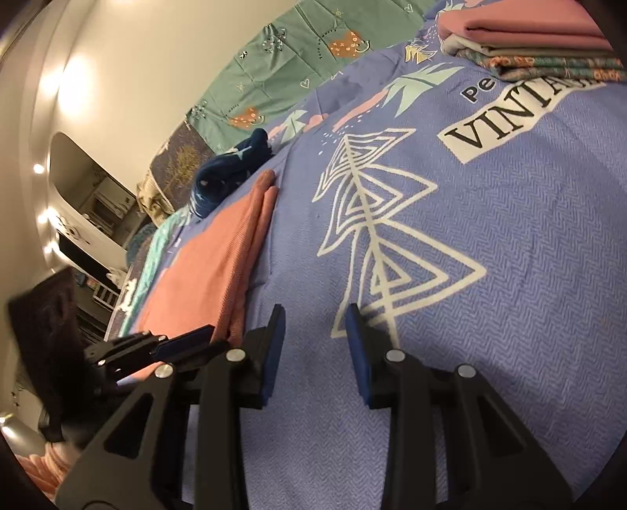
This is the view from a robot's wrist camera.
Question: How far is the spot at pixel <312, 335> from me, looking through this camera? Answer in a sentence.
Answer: The spot at pixel <312, 335> appears at a camera distance of 5.2 inches.

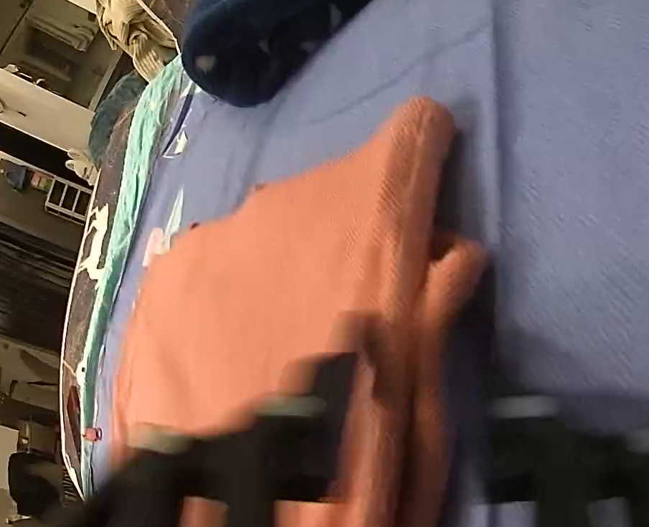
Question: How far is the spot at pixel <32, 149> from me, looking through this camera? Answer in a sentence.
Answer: The spot at pixel <32, 149> appears at a camera distance of 137.0 inches.

